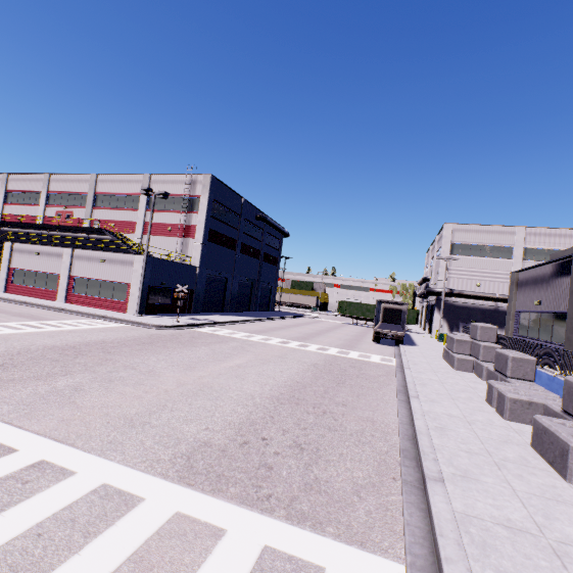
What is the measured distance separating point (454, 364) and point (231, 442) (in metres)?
16.3

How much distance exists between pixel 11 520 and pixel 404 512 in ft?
18.6

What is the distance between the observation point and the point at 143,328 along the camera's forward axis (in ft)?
71.4

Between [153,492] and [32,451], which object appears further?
[32,451]

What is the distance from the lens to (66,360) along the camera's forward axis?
12.0 metres

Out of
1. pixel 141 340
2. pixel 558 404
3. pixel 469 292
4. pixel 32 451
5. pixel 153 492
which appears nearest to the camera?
pixel 153 492

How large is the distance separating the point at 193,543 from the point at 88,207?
145 feet

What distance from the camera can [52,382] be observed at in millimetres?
9547

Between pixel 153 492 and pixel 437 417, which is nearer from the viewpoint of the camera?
pixel 153 492

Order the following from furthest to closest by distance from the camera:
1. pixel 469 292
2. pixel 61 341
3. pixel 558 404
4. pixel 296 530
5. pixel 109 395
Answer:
pixel 469 292 → pixel 61 341 → pixel 558 404 → pixel 109 395 → pixel 296 530

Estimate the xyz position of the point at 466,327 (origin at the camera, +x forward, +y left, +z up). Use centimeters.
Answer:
(2727, -1499, -341)

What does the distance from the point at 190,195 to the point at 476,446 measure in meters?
34.4

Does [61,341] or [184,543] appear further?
[61,341]

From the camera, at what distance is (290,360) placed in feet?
56.6

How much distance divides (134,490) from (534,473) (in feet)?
25.9

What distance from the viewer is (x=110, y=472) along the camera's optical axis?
559 cm

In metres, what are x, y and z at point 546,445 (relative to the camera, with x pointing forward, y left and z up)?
(7.67, -6.09, -3.73)

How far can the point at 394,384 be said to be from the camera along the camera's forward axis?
577 inches

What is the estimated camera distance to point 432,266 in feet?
174

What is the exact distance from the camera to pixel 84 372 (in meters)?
10.9

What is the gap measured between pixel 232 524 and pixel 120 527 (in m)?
1.50

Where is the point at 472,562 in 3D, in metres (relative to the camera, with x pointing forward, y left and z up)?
(4.21, -2.38, -3.53)

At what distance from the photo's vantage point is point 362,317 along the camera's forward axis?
5021 centimetres
